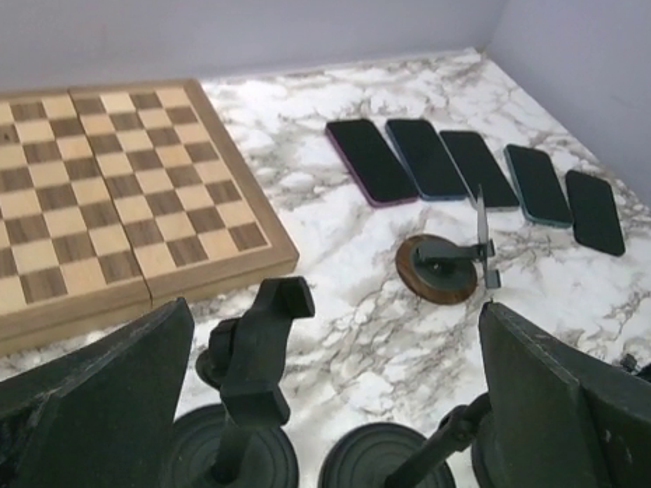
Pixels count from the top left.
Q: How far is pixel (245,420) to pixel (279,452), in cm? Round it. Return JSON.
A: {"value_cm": 21}
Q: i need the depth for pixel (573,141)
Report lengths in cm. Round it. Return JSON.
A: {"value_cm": 85}
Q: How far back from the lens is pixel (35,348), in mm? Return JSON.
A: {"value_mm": 439}
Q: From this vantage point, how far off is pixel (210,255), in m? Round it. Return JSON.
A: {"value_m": 0.51}
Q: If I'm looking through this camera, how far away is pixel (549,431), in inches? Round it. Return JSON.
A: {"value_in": 4}
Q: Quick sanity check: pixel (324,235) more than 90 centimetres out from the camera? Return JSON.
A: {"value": false}
